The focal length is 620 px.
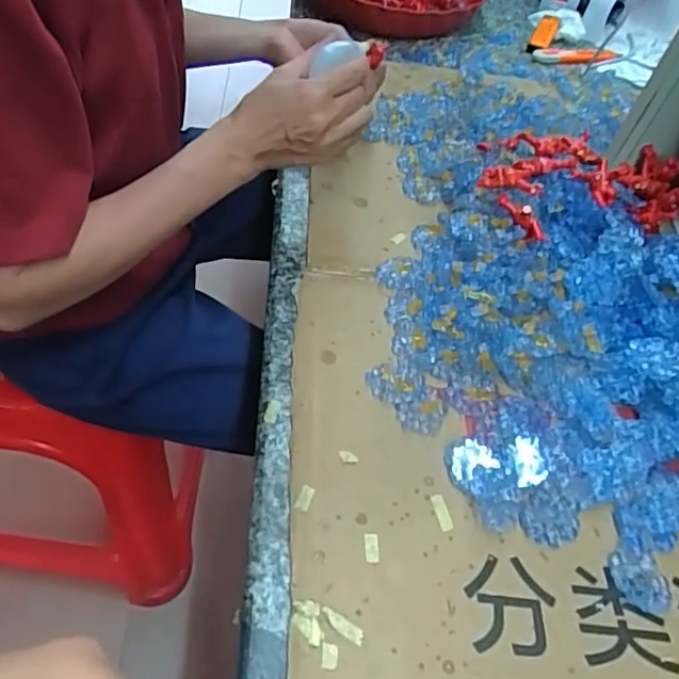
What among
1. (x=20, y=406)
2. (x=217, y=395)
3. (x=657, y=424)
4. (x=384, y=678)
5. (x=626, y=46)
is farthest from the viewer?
(x=626, y=46)

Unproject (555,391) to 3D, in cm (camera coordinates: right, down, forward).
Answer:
(14.5, 3.4, 44.6)

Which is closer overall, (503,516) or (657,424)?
(503,516)

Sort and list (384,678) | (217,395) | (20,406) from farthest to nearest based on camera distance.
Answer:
(20,406) > (217,395) > (384,678)

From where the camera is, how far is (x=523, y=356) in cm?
44.8

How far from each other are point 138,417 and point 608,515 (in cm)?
39.8

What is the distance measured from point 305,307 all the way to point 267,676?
0.241 m

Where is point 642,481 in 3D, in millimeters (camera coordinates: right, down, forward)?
(185, 86, 416)

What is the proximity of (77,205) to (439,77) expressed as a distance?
1.487 feet

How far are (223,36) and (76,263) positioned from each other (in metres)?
0.303

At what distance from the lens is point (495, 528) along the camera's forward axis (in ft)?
1.267

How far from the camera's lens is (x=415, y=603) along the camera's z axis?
353 mm

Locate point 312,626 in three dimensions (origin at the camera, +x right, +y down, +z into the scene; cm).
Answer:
(-1.5, 14.8, 33.7)

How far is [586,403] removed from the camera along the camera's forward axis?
1.416ft

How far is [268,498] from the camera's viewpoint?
1.244 feet

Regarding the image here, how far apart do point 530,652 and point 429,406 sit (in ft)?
0.475

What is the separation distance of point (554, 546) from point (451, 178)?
12.22 inches

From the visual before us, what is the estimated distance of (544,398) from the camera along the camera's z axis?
445mm

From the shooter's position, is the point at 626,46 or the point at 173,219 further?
the point at 626,46

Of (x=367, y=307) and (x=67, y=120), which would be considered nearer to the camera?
(x=67, y=120)

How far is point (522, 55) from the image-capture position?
0.784m

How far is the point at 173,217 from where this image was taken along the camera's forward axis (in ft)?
1.525

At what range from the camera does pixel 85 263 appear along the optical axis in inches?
17.21
